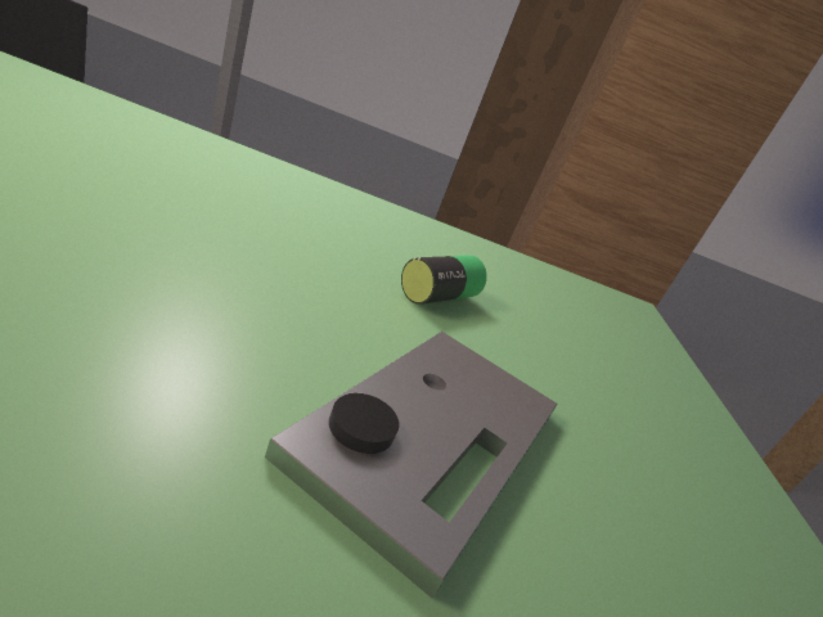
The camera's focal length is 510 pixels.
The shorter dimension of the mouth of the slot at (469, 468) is 0.013 metres.
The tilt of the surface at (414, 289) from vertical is 0°.
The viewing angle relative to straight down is 64°.
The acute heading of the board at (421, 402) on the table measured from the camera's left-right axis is 58°.
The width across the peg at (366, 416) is 0.030 metres.
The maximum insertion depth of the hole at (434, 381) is 0.005 metres.
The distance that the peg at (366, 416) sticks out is 0.007 metres.
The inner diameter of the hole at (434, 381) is 0.013 metres.
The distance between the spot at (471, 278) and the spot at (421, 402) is 0.150 metres.
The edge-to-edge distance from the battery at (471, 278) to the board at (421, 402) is 0.038 metres.
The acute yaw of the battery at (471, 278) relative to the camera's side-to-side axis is 43°.
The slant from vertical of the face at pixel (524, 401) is 90°.
